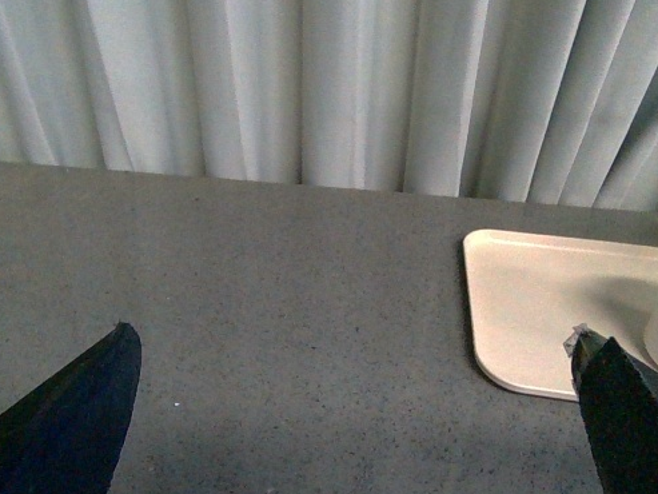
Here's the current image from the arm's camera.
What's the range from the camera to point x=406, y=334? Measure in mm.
452 millimetres.

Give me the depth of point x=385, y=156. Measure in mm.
678 millimetres.

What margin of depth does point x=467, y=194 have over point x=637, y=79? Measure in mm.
152 millimetres.

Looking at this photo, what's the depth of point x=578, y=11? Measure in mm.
517 millimetres.

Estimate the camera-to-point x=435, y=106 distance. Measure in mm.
601 millimetres.

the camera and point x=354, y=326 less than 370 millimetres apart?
No.

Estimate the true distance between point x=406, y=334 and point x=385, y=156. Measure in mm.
294 millimetres.

